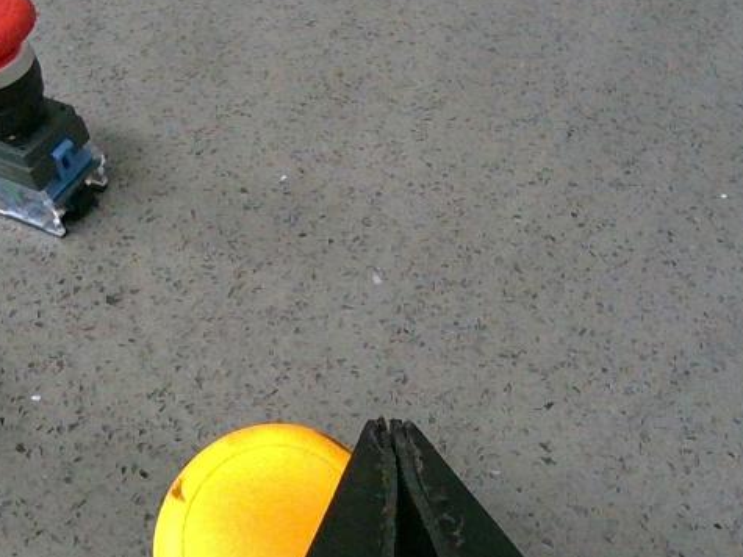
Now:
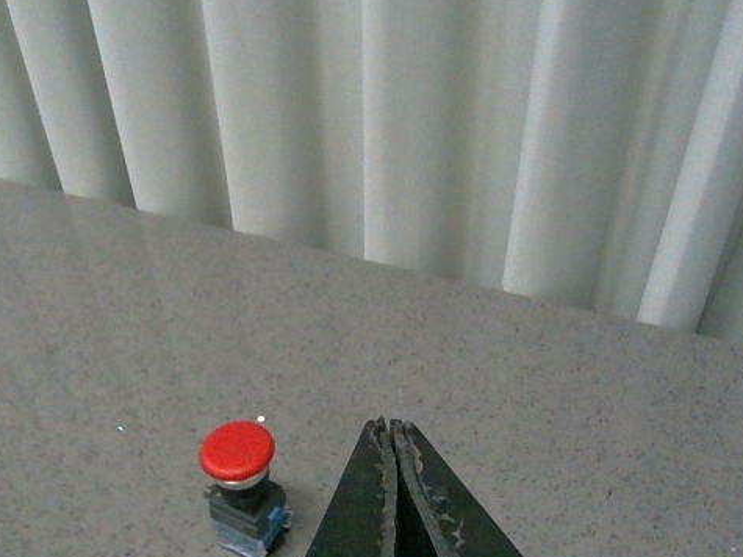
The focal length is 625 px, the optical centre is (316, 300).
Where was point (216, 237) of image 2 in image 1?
out of view
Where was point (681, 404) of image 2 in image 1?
[666, 30]
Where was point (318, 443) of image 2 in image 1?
[157, 78]
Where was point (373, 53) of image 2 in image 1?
out of view
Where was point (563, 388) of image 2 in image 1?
[512, 10]
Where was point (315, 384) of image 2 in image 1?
[156, 3]
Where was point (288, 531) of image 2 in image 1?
[103, 190]
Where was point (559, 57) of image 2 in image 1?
out of view
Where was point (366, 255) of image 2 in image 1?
out of view
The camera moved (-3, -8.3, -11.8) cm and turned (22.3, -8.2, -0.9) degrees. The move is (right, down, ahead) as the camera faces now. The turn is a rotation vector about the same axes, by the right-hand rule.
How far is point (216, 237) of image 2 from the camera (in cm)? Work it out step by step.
In image 1: out of view, so can't triangulate
Depth by eye ≈ 68.4 cm
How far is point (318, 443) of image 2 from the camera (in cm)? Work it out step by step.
In image 1: (157, 78)
Lens distortion: small
Without the rotation = (157, 78) rotated by (-22.3, 8.2, 0.9) degrees = (258, 331)
Disparity in y = 331 − 443 = -112 px
Pixels from centre = 331 − 300 = 31 px
Depth = (focal length × move down − pixels from centre × move ahead) ÷ disparity = (625 × (-8.3) − 31 × (-11.8)) ÷ (-112) = (-5187.5 − (-365.8)) ÷ (-112) = -4821.7 ÷ (-112) = 43.1 cm
